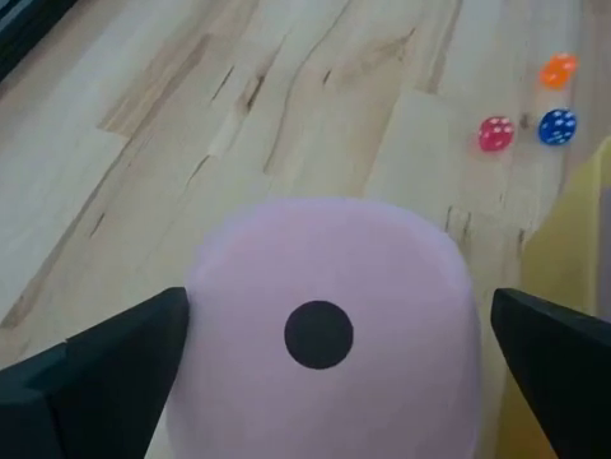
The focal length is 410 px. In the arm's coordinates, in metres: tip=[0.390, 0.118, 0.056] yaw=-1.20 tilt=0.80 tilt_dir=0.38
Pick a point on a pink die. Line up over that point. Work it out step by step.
Pink die: pixel (325, 333)
Where the gripper would land: (346, 305)
Error right in the picture ≈ -0.006 m
Error up in the picture ≈ -0.010 m
Picture right, in the arm's axes = (cos(yaw), sin(yaw)) = (cos(-1.20), sin(-1.20)) = (0.362, -0.932)
Picture up, in the arm's axes = (-sin(yaw), cos(yaw)) = (0.932, 0.362)
Move = error right · picture right + error up · picture up = -0.006 · (0.362, -0.932) + (-0.010) · (0.932, 0.362) = (-0.011, 0.002) m
Target = tip + move = (0.390, 0.118) + (-0.011, 0.002) = (0.379, 0.120) m
Distance to move = √((-0.011)² + 0.002²) = 0.011 m
Lined up already (within 0.02 m)? 0.011 < 0.02, so yes
